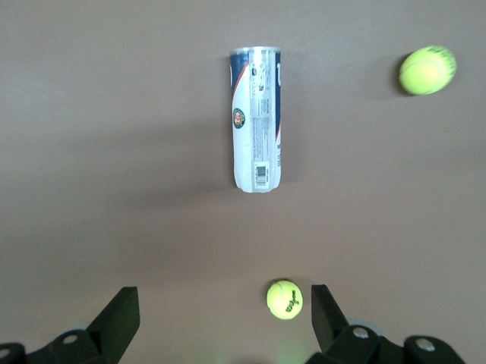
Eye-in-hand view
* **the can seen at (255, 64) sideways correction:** 0.028 m right
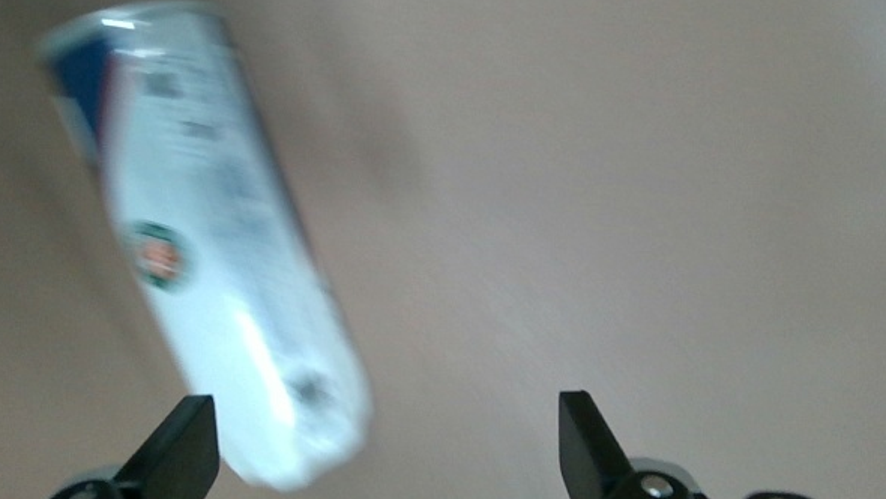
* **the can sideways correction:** 0.094 m left
